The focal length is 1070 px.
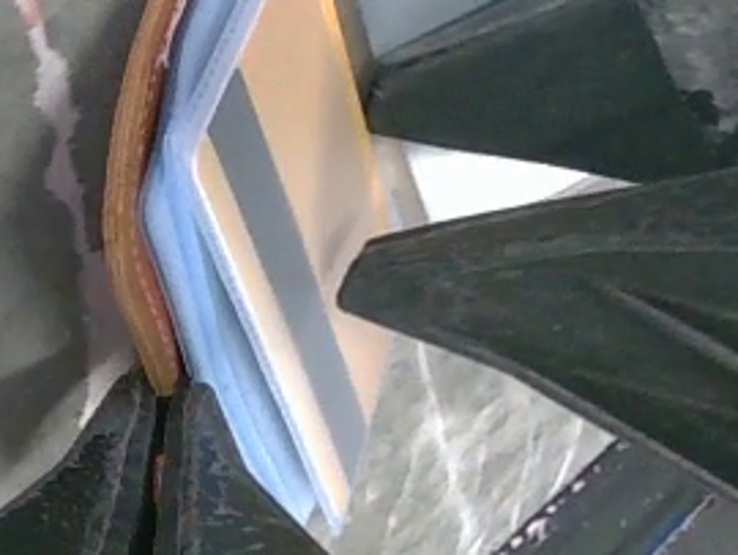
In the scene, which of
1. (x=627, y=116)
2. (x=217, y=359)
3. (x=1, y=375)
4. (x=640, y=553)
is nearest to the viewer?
(x=217, y=359)

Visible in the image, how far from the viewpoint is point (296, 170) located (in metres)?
0.16

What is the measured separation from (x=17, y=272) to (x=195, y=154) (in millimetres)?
48

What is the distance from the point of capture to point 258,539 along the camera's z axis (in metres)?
0.09

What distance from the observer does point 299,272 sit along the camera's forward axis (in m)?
0.16

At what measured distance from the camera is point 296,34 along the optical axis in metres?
0.15

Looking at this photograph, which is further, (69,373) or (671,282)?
(69,373)

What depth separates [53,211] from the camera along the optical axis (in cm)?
16.0

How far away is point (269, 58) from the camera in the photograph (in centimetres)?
14.5

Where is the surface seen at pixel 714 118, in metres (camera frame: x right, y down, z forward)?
(0.057, -0.027, 0.188)

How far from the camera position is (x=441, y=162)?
216 millimetres

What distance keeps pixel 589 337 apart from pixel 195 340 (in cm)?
6.0

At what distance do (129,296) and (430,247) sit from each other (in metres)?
0.05

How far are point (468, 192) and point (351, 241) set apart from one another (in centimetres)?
5.0

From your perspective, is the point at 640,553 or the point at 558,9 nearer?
the point at 558,9

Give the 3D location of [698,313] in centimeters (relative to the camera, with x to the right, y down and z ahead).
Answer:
(4.4, 0.5, 15.4)

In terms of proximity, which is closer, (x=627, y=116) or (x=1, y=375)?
(x=1, y=375)

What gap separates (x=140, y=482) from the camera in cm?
10.2

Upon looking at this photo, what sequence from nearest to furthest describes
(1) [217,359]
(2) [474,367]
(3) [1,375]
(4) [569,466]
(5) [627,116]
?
(1) [217,359] < (3) [1,375] < (5) [627,116] < (2) [474,367] < (4) [569,466]

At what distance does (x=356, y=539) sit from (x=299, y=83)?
0.435ft

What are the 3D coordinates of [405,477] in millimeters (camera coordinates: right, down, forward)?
(8, 48, 261)

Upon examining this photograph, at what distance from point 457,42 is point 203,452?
96 mm

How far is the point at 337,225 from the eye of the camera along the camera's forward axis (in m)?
0.18
